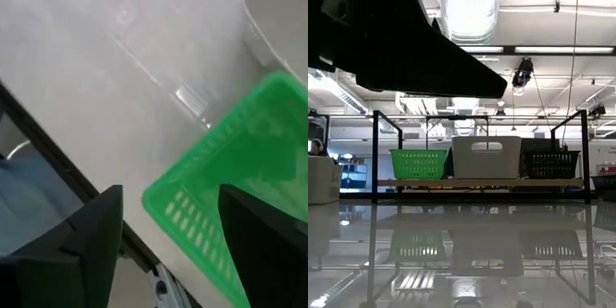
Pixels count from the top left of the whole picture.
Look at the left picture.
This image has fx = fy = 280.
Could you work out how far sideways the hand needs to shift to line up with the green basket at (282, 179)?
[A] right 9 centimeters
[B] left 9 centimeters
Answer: A
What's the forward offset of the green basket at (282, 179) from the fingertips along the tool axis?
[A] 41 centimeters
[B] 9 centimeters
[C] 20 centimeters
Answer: B
